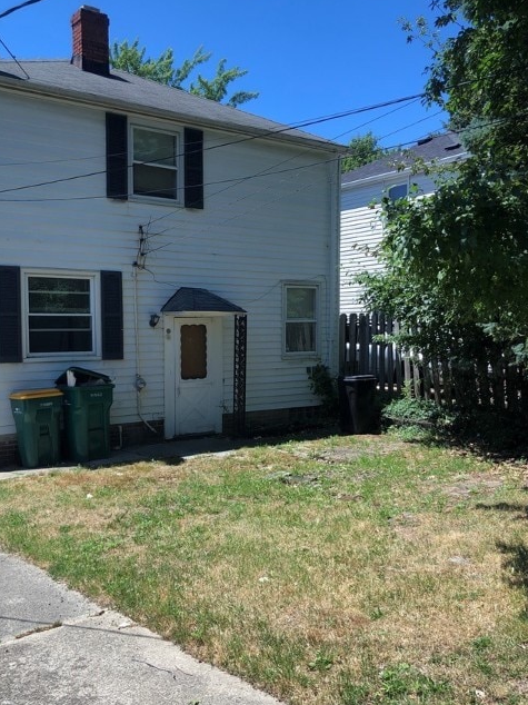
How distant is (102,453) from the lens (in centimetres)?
985

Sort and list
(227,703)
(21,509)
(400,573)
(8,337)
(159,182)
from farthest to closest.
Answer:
(159,182)
(8,337)
(21,509)
(400,573)
(227,703)

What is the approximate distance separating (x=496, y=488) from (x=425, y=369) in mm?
3983

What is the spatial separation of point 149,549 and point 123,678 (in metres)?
2.00

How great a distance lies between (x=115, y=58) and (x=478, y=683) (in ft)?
107

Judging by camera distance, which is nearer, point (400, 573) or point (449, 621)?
point (449, 621)

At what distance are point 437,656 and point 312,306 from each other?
10168mm

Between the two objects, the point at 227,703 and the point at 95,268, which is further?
the point at 95,268

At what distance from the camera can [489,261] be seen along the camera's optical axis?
3976 millimetres

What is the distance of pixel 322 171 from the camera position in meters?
13.4

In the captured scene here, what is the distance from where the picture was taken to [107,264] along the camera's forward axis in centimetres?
1052

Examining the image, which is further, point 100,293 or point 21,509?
point 100,293

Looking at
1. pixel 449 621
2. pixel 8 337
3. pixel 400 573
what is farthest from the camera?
pixel 8 337

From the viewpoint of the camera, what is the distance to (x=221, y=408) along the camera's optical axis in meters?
12.0

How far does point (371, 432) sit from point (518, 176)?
24.5ft

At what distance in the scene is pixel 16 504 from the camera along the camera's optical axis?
7.17 meters

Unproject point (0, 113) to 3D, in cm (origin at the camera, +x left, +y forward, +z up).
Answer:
(382, 953, 345)

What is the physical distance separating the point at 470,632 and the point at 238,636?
1341mm

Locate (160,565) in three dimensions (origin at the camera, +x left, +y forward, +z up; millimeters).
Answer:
(802, 5091, -1650)

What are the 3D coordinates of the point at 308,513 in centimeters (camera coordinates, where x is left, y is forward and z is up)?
(-44, 653, -159)

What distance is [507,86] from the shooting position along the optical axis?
6.02 meters

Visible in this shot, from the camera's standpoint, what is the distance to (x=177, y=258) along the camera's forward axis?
11.3m

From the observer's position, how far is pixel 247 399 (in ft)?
40.3
